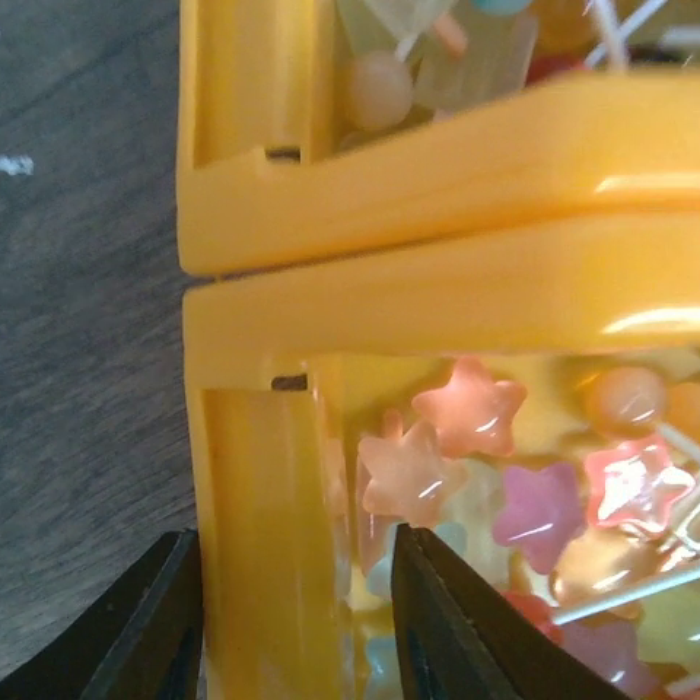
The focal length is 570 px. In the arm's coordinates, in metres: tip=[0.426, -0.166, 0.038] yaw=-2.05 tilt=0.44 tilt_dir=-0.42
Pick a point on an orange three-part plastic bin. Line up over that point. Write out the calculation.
Orange three-part plastic bin: at (557, 234)
Where the gripper would land: (299, 563)
Error right in the image ~ 0.020 m
Error up in the image ~ 0.043 m
Image right, in the arm's axes = (cos(yaw), sin(yaw)) = (cos(-2.05), sin(-2.05)) = (-0.461, -0.887)
Image up, in the arm's axes = (-sin(yaw), cos(yaw)) = (0.887, -0.461)
Move = error right * image right + error up * image up = 0.020 * (-0.461, -0.887) + 0.043 * (0.887, -0.461) = (0.029, -0.038) m
Goal = tip + move = (0.426, -0.166) + (0.029, -0.038) = (0.455, -0.204) m
Length of the move = sqrt(0.029**2 + (-0.038)**2) = 0.048 m
Lined up already (within 0.02 m)? 0.048 >= 0.02, so no
